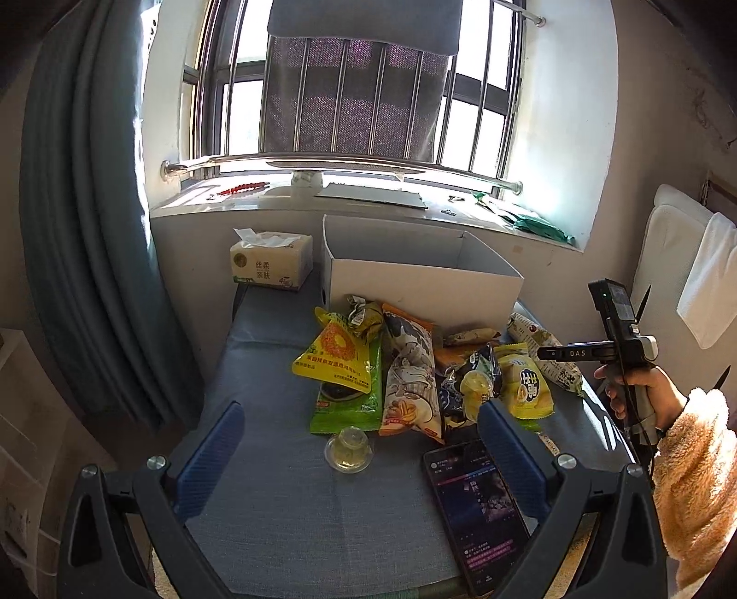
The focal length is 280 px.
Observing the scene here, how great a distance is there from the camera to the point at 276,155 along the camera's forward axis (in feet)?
2.70

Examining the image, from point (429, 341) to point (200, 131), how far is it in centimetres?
109.7

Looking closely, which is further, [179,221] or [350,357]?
[179,221]

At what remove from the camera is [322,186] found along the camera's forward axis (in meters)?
0.76

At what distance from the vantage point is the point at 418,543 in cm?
18.7

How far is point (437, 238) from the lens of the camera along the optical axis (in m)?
0.55

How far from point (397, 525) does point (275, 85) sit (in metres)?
1.14

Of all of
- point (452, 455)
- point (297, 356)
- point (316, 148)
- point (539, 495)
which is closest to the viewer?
point (539, 495)

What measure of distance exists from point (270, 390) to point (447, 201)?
774 mm

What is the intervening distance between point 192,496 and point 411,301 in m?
0.36

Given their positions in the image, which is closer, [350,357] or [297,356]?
[350,357]

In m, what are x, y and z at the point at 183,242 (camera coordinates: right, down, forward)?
(-0.404, -0.173, 0.528)

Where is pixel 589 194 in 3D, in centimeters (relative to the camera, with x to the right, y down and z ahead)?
(68.7, -37.8, 58.9)

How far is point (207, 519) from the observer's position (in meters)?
0.18

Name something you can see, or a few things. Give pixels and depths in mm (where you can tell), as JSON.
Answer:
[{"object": "small clear jelly cup", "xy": [349, 454]}, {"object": "phone", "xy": [479, 512], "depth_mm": 204}, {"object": "box", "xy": [415, 277], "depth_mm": 365}, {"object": "tissue pack", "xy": [272, 263], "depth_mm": 466}, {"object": "yellow chips bag", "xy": [525, 383], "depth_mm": 274}]

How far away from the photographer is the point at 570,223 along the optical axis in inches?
27.46

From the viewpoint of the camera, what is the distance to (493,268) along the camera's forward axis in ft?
1.48

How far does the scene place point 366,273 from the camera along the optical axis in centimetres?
35.5
